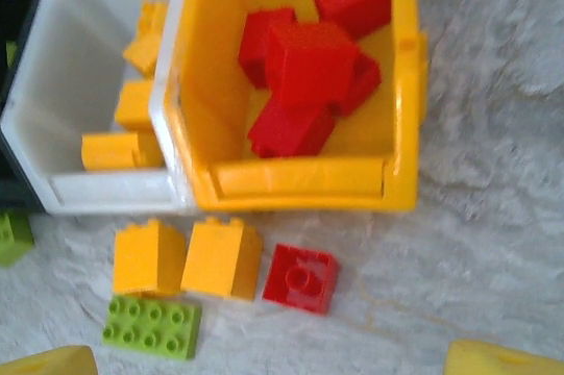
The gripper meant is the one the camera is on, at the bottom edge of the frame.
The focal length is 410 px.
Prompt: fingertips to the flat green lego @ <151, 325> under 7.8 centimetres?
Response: no

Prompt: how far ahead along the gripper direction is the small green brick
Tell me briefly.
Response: Still 19.5 centimetres.

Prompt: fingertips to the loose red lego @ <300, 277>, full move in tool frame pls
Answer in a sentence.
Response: Move the gripper 1.8 centimetres right, 5.3 centimetres down and 11.0 centimetres forward.

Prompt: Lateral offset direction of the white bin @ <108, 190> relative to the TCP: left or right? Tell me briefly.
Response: The white bin @ <108, 190>? left.

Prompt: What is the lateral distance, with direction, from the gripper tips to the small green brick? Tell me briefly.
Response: From here, 19.6 centimetres left.

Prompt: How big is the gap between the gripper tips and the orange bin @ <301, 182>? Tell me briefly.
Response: My estimate: 12.7 centimetres.

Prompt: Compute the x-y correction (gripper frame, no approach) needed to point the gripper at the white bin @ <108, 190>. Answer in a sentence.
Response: It's 9.9 centimetres left and 2.6 centimetres down in the gripper's frame.

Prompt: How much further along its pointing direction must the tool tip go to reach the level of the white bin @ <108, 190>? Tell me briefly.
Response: 16.7 centimetres forward.

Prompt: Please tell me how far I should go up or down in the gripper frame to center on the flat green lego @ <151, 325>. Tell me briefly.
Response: Move 9.9 centimetres down.

